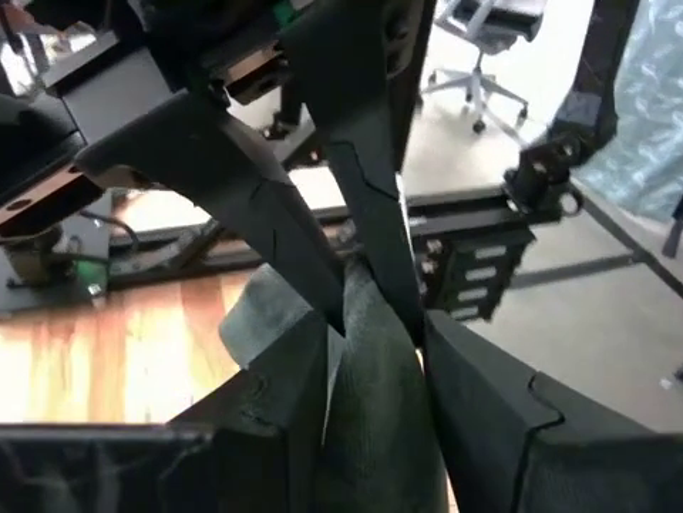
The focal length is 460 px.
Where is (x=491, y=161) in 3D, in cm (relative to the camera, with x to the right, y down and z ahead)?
(80.4, -50.8, 249.0)

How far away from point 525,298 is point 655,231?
0.883 m

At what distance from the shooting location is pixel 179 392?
417 millimetres

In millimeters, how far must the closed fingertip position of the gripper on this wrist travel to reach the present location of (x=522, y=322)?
1714

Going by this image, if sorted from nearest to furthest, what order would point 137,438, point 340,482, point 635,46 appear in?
point 137,438, point 340,482, point 635,46

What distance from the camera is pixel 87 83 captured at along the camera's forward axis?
3.53 inches

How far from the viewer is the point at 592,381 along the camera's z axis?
59.62 inches

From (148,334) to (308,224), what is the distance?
1.331 feet

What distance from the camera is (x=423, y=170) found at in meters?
2.376

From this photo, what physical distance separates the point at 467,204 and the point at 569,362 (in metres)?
1.188

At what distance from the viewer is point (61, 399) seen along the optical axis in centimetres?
40.1

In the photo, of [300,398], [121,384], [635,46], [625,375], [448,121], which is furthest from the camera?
[448,121]

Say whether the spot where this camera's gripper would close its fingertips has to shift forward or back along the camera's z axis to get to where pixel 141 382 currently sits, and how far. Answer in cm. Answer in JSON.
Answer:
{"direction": "forward", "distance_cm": 31.1}

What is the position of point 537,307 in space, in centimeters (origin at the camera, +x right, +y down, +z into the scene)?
(73.4, 19.1, 174.0)

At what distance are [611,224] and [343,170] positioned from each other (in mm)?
2421

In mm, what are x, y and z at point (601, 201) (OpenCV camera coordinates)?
(1286, -271, 2296)

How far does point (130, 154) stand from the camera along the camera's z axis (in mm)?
90

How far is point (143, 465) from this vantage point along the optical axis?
0.034 metres

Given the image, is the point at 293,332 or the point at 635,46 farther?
the point at 635,46

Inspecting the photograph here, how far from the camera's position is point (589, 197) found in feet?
7.623

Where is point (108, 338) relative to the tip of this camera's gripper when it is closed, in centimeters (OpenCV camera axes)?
(-24.0, 6.1, 34.1)

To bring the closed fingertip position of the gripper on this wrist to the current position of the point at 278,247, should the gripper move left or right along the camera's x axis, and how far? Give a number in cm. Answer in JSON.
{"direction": "left", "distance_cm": 2.3}

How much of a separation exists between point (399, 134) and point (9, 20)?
1.196 metres

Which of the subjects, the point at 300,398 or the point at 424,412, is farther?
the point at 424,412

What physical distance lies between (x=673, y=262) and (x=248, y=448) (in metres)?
2.423

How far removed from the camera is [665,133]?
6.574ft

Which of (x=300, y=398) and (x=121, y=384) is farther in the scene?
(x=121, y=384)
